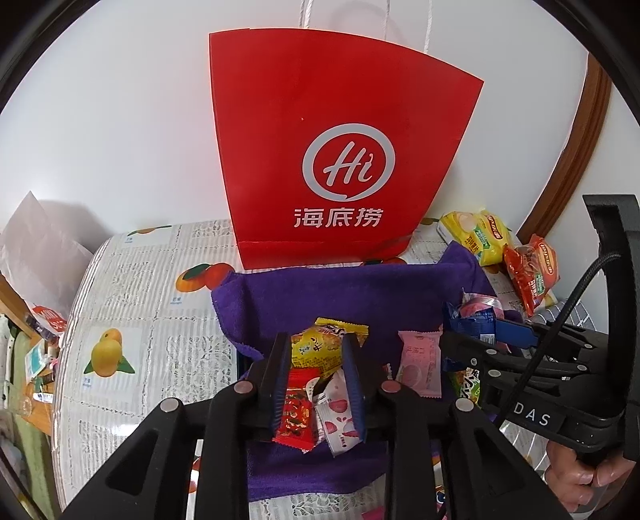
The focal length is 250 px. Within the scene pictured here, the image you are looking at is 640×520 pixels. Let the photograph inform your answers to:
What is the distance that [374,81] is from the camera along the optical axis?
0.133 m

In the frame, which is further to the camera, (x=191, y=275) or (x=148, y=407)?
(x=191, y=275)

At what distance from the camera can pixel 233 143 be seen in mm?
167

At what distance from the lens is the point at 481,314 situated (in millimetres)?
158

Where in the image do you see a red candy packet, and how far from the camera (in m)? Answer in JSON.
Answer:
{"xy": [294, 407], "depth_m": 0.172}

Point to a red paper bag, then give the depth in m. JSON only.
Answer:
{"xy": [340, 159], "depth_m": 0.193}

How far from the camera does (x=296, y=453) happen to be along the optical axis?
0.173 metres

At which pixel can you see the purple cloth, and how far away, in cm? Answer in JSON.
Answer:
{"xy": [359, 296], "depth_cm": 28.6}

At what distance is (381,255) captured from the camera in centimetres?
32.8

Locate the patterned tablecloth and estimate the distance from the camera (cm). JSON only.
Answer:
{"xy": [160, 279], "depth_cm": 28.5}

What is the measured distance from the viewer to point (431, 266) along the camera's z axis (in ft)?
0.971

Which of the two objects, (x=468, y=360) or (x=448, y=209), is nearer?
(x=468, y=360)

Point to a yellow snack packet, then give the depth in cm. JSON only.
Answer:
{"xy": [320, 348], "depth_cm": 19.8}

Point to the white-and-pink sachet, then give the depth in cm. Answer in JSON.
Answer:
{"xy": [338, 415], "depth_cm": 16.9}

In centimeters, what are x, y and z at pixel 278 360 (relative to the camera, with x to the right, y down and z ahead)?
(-1.5, 3.2, 9.3)

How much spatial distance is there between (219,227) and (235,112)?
233 mm

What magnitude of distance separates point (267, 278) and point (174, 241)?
0.188 metres

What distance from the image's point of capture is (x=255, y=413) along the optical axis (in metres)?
0.070

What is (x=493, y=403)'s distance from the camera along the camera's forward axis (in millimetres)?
85

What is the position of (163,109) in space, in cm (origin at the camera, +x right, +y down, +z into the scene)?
(-19.3, -21.5, 21.1)

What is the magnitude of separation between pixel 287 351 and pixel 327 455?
146mm

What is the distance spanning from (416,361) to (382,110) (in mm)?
233

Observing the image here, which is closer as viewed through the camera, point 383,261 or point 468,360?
point 468,360
